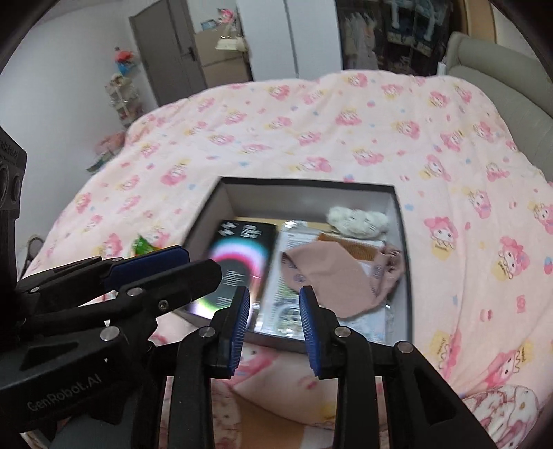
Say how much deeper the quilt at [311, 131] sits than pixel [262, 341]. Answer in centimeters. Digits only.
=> 36.9
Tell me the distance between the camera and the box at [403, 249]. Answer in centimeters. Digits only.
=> 23.4
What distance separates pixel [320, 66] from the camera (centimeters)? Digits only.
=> 131.5
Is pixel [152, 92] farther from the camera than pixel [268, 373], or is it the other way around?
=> pixel [152, 92]
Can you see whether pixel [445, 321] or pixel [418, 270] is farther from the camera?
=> pixel [418, 270]
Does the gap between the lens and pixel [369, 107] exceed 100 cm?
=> No.
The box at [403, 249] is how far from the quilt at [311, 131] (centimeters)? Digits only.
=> 51.3
